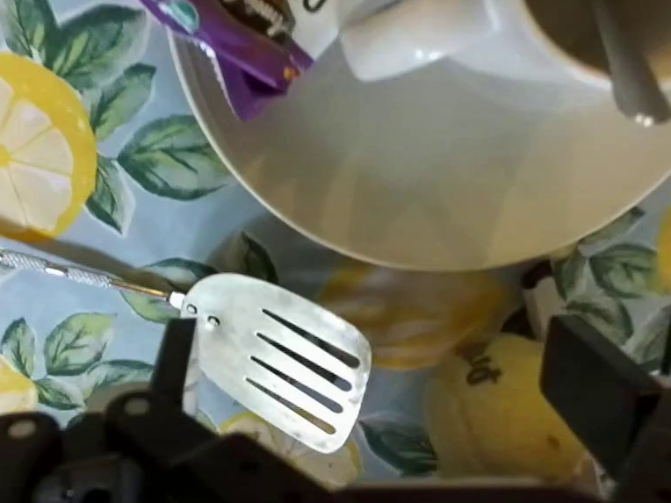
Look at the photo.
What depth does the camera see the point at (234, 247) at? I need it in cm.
From the lens, the point at (234, 247) is about 28.3cm away.
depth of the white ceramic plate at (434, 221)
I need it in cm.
The estimated depth of the white ceramic plate at (434, 221) from the camera is 27.5cm.
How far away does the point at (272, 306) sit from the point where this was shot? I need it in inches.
The camera sees the point at (272, 306) at a depth of 10.8in.
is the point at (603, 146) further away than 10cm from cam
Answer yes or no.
Yes.
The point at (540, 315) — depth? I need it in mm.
Measured from the camera, the point at (540, 315) is 302mm away.
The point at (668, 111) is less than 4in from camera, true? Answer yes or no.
No.
